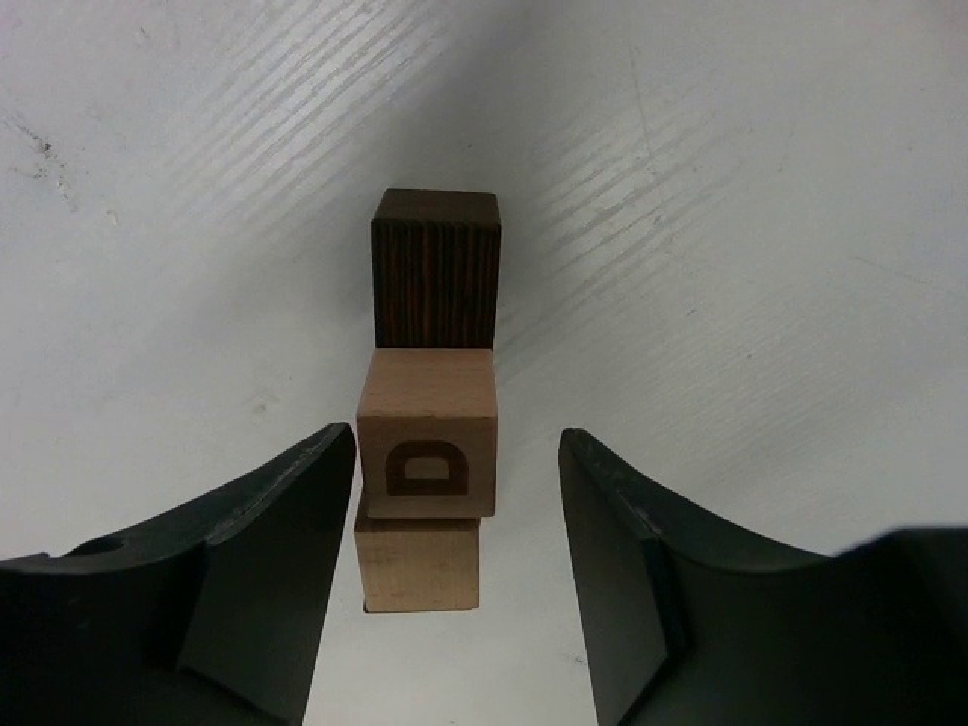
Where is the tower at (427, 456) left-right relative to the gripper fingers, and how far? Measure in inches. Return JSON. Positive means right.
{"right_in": -0.2}
